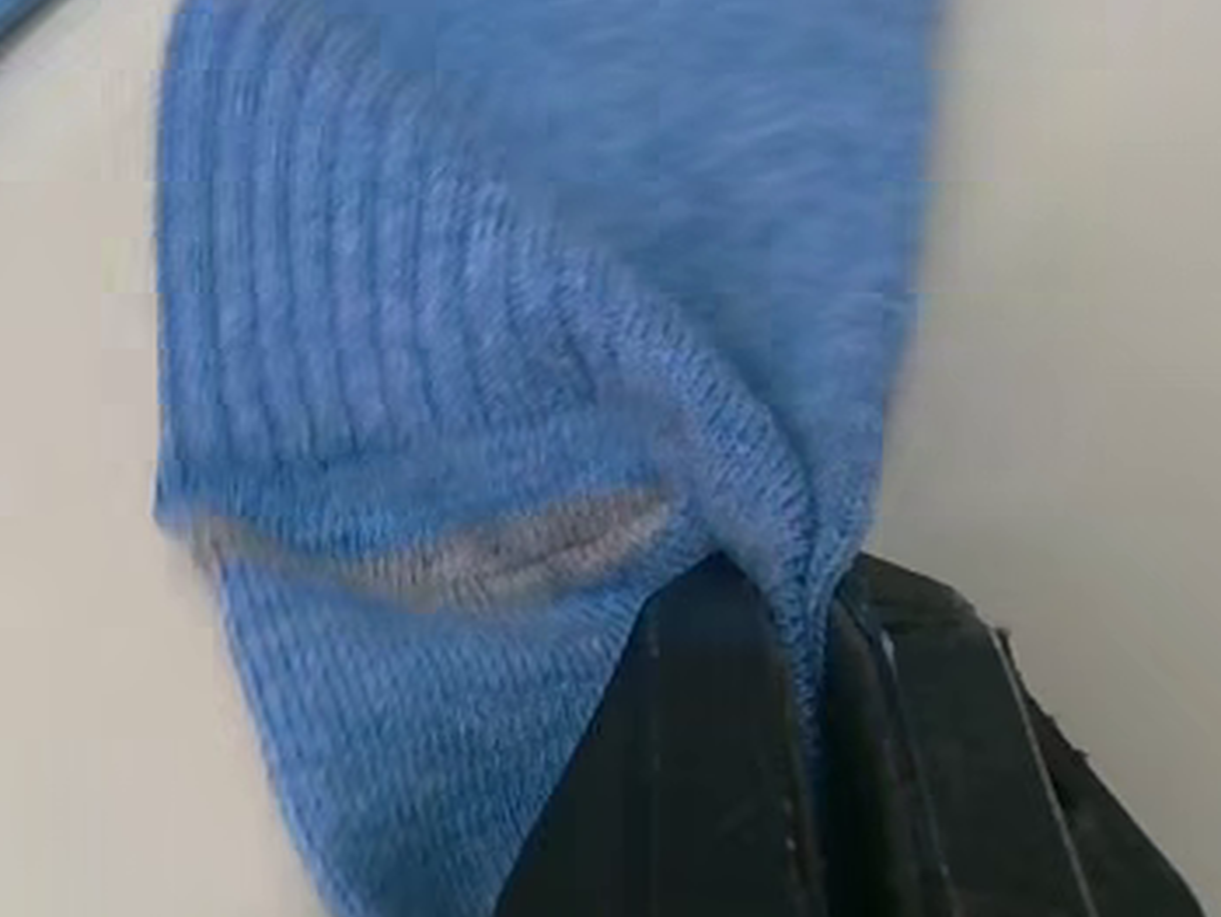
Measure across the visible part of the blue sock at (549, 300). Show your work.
Real size ≈ 6.3 cm
Opposite edges: (158, 214), (891, 376)
Size in pixels = √((891 − 158)² + (376 − 214)²) = 751 px
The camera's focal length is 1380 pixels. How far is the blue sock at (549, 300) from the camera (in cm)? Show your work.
Distance from the camera = focal length × real size / size in pixels = 1380 × 6.3 / 751 = 11.6 cm
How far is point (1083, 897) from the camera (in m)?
0.062
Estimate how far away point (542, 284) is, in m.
0.104
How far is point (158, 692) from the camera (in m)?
0.111
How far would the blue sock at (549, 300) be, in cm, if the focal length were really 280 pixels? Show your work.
Distance from the camera = focal length × real size / size in pixels = 280 × 6.3 / 751 = 2.3 cm
